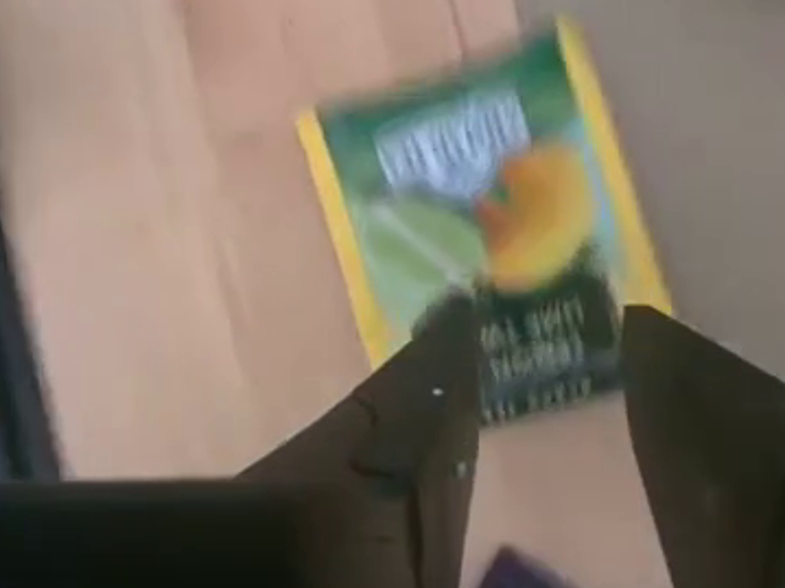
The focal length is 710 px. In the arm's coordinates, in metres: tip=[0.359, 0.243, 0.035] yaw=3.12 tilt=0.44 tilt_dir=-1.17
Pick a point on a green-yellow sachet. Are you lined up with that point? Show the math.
Green-yellow sachet: pixel (479, 221)
Spot straight below the gripper: (577, 310)
Offset right in the picture ~ -0.020 m
Offset up in the picture ~ 0.018 m
Picture right, in the arm's axes = (cos(yaw), sin(yaw)) = (cos(3.12), sin(3.12)) = (-1.000, 0.022)
Picture up, in the arm's axes = (-sin(yaw), cos(yaw)) = (-0.022, -1.000)
Move = offset right * picture right + offset up * picture up = -0.020 * (-1.000, 0.022) + 0.018 * (-0.022, -1.000) = (0.020, -0.018) m
New position = tip + move = (0.359, 0.243) + (0.020, -0.018) = (0.379, 0.225) m
Distance to move = sqrt(0.020**2 + (-0.018)**2) = 0.027 m
Lined up (within 0.02 m)? 0.027 >= 0.02, so no
